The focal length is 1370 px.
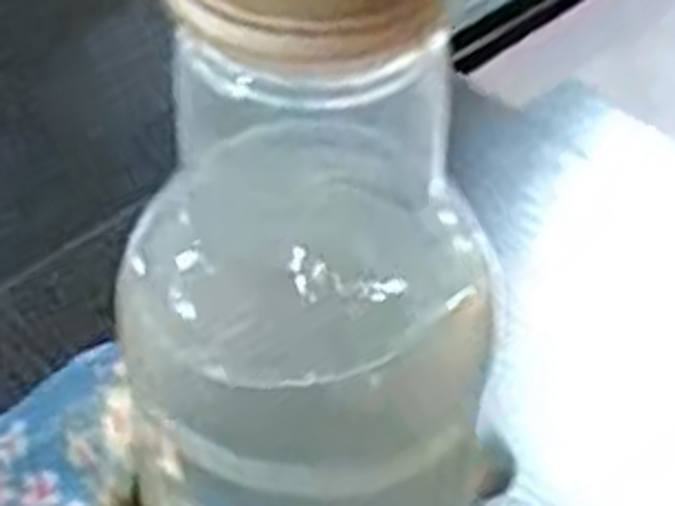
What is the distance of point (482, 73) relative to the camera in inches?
27.98

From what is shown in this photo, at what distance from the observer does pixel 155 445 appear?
237mm

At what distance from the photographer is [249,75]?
0.186m

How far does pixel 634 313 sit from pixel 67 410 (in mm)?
213

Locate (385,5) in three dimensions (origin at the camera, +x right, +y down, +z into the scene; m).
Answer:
(0.006, -0.031, 0.170)

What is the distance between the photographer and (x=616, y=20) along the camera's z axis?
0.734 metres

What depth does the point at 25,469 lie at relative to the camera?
0.275m

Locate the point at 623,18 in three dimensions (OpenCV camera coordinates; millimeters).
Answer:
(154, -126, 738)

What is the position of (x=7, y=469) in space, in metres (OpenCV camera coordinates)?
(-0.066, 0.044, 0.276)

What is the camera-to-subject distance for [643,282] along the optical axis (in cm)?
43.0

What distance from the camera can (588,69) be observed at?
0.697 meters

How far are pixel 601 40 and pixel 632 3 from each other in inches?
1.78

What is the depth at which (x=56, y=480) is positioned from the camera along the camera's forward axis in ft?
0.893

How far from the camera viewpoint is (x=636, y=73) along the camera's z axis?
0.702 metres

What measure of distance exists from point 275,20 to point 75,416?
139mm
